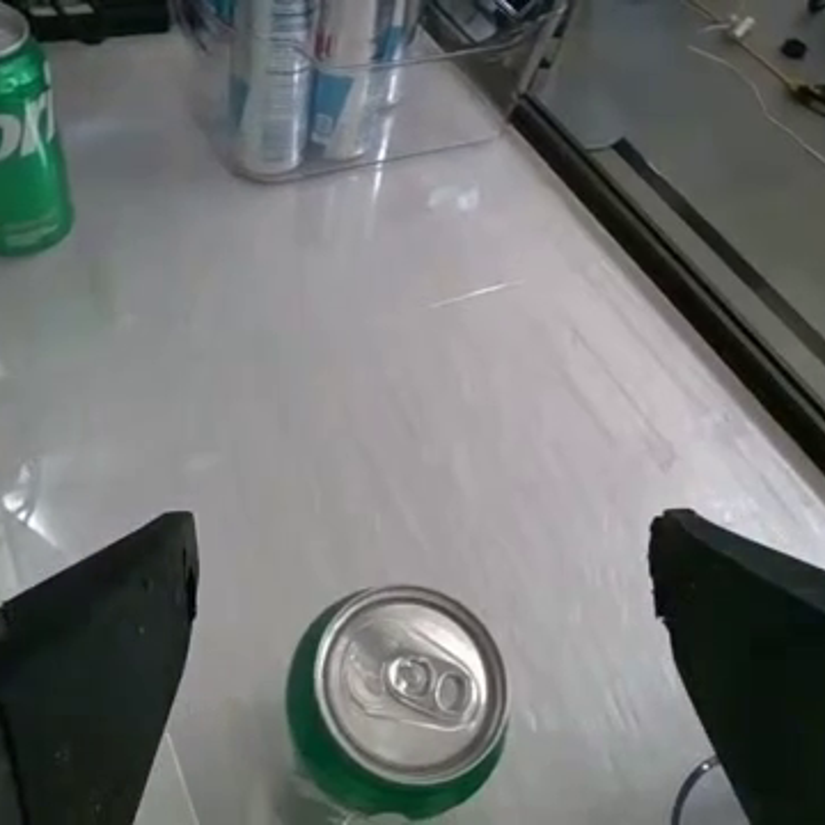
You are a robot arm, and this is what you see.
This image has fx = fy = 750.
Forward gap along the tool axis between gripper tips and the green can at pixel (397, 702), in millimetres? Leave out the unit. 64
For alignment with the green can at pixel (397, 702), how should the TCP move across and up or down in its own frame, in millimetres? Leave out the unit. Count right and down as positive. (0, 87)
